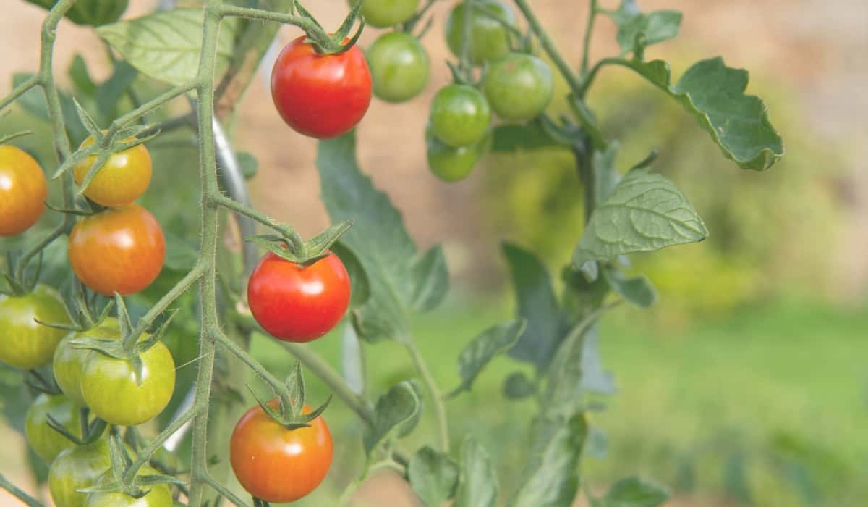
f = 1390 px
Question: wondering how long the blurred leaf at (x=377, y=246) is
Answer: It's about 8.2 cm long.

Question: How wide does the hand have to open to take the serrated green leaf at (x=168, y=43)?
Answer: Maybe 2.4 cm.

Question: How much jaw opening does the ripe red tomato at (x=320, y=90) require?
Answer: Somewhere near 3.1 cm.

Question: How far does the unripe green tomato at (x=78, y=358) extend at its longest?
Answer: Roughly 2.6 cm at its longest.

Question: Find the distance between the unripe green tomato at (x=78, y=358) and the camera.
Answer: Its depth is about 40.8 cm.

